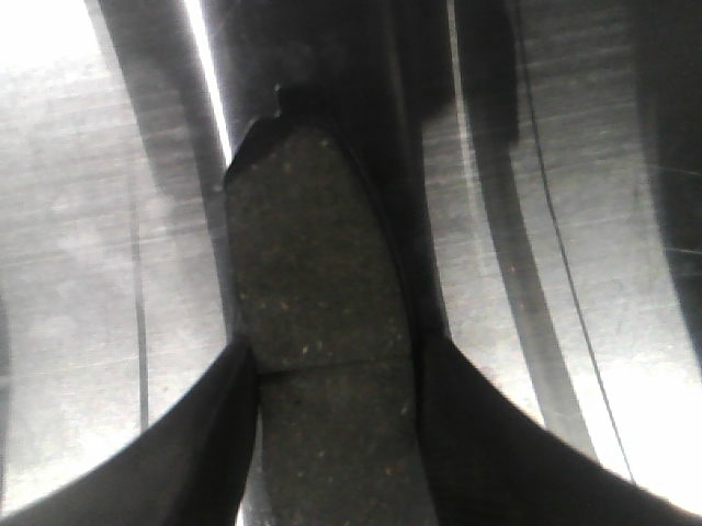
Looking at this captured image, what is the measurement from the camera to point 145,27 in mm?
115

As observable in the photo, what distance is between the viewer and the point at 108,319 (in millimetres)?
131

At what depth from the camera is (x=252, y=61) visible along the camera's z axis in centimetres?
11.6

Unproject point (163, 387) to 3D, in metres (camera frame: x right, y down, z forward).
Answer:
(-0.043, 0.037, 0.136)

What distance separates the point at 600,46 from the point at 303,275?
0.079m

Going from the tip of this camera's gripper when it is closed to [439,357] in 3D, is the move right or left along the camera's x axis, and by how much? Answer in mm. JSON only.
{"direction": "right", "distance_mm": 20}

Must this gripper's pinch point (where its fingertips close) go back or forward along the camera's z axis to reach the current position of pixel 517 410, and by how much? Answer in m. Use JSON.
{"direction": "back", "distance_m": 0.032}

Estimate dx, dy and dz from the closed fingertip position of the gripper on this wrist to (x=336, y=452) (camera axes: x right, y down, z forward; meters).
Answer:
(0.000, 0.015, -0.005)

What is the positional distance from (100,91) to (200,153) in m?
0.025

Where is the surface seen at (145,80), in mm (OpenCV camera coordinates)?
(-41, -35, 118)

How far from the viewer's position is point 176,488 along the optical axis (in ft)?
0.218

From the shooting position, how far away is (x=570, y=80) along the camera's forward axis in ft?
0.386

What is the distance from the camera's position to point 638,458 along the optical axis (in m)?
0.141

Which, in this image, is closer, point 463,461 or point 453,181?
point 463,461

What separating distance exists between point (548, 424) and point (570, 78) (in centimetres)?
8.5

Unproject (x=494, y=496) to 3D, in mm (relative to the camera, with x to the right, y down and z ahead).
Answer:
(21, 34, 72)

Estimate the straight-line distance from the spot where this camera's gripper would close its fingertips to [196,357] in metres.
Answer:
0.037

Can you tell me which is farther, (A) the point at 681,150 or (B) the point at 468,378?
(A) the point at 681,150

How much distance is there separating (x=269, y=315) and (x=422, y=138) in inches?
2.01

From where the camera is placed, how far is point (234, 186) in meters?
0.108

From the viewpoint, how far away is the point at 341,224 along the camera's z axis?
0.109 m

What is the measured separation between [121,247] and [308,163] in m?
0.051

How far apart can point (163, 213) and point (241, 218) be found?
26mm

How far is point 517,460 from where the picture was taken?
0.074 meters
